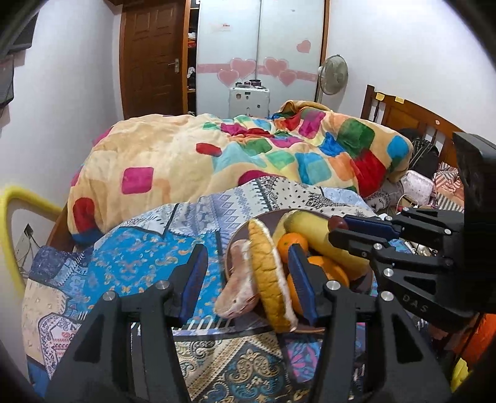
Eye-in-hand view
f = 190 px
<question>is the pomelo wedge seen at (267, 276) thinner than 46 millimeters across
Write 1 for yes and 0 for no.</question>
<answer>1</answer>
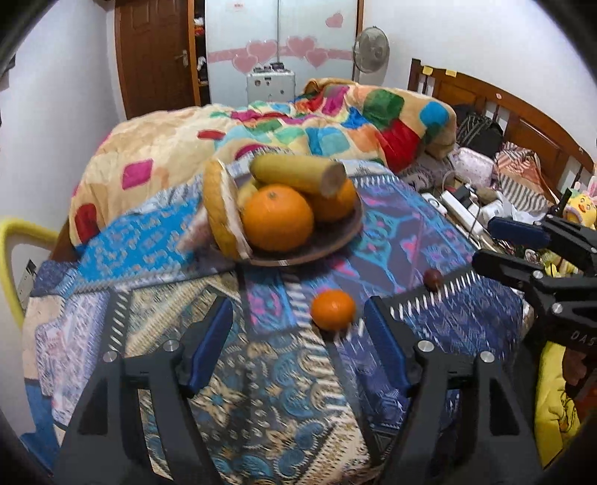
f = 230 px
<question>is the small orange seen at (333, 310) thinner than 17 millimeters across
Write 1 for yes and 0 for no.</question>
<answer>0</answer>
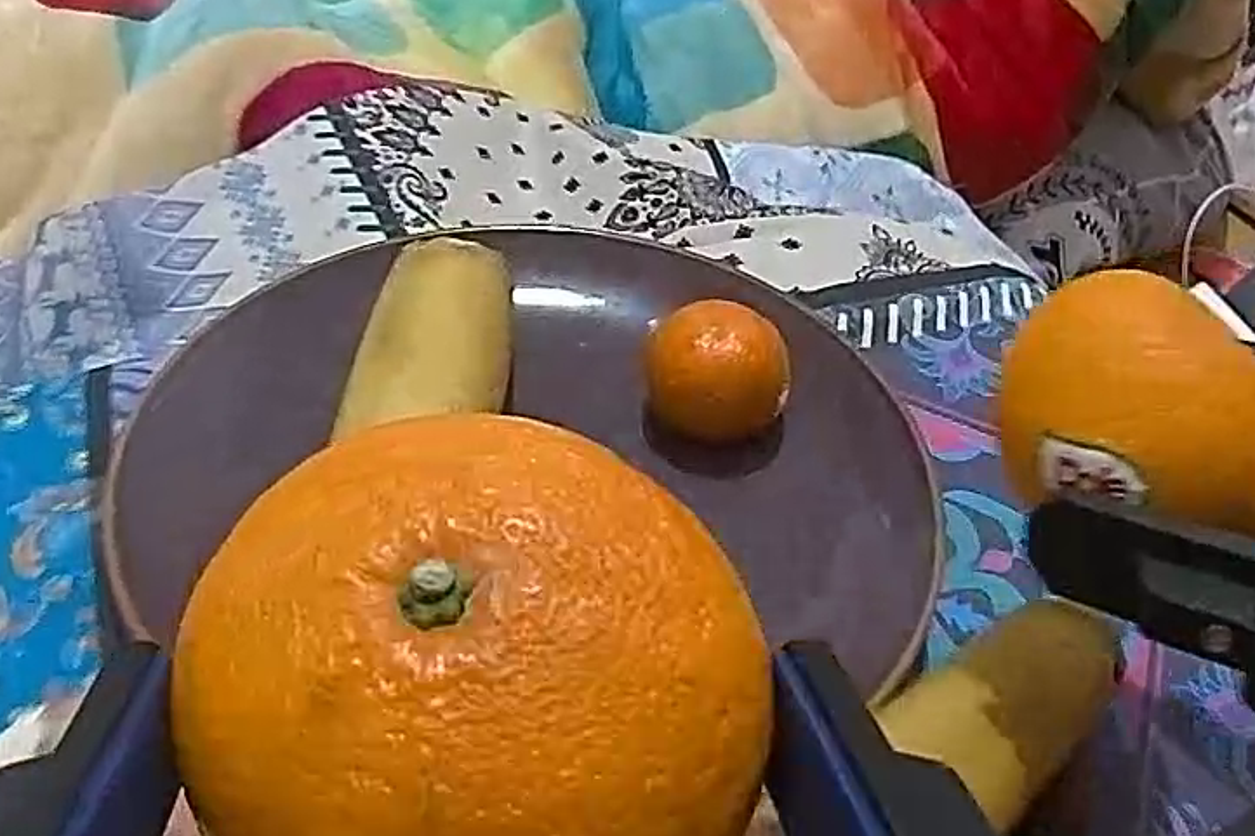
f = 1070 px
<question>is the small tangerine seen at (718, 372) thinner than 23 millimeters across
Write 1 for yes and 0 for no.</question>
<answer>0</answer>
